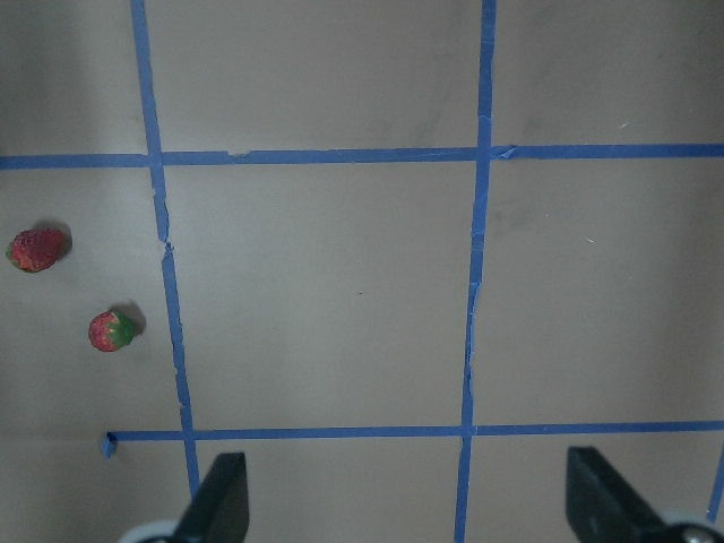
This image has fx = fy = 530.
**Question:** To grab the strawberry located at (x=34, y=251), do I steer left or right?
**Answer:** left

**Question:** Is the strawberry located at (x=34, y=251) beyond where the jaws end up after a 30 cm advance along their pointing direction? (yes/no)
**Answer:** no

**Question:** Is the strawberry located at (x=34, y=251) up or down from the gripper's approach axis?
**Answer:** up

